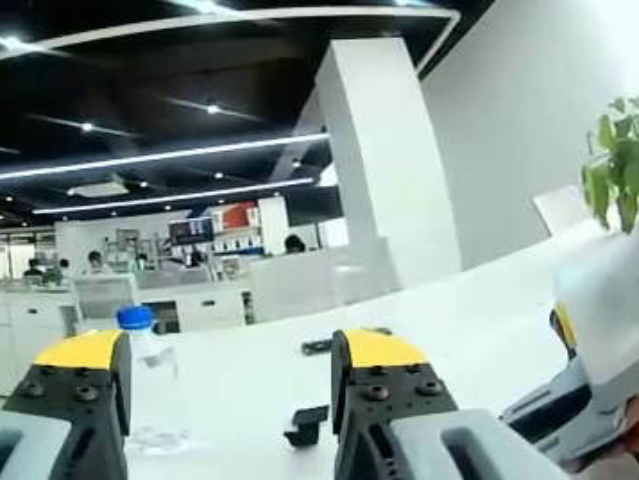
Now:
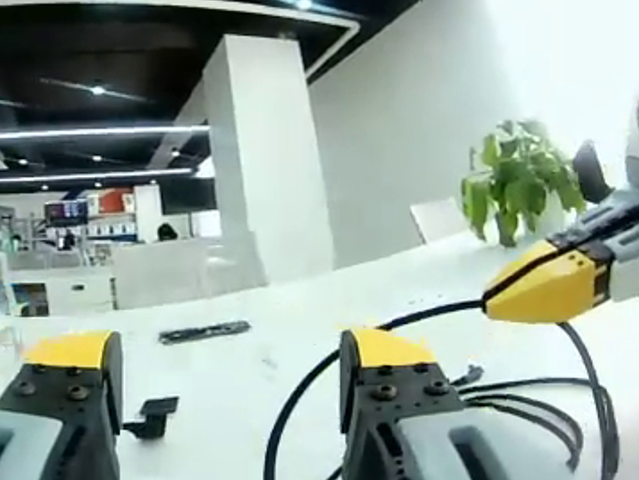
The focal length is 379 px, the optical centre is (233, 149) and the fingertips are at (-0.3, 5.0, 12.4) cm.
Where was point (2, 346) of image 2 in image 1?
[161, 366]
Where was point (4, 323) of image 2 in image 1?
[160, 344]
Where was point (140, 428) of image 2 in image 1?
[295, 437]
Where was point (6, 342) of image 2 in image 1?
[165, 363]
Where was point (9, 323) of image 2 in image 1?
[165, 344]
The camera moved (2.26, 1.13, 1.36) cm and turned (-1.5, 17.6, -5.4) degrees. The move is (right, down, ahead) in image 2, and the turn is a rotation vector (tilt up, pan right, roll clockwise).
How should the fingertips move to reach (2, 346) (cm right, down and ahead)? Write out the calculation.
Same point in image 1: (161, 366)
Lens distortion: too large to triangulate
Depth: about 23.5 cm
Right of the camera: about -18.8 cm
Down from the camera: about 16.0 cm
Offset = (right, down, depth) - fingertips = (-18.8, 16.0, 23.5) - (-0.3, 5.0, 12.4) = (-18.5, 11.0, 11.1) cm
Between the fingers? no
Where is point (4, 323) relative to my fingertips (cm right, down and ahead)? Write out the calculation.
Same point in image 1: (160, 344)
Lens distortion: too large to triangulate
Depth: about 25.1 cm
Right of the camera: about -19.3 cm
Down from the camera: about 14.6 cm
Offset = (right, down, depth) - fingertips = (-19.3, 14.6, 25.1) - (-0.3, 5.0, 12.4) = (-19.0, 9.6, 12.7) cm
Between the fingers? no
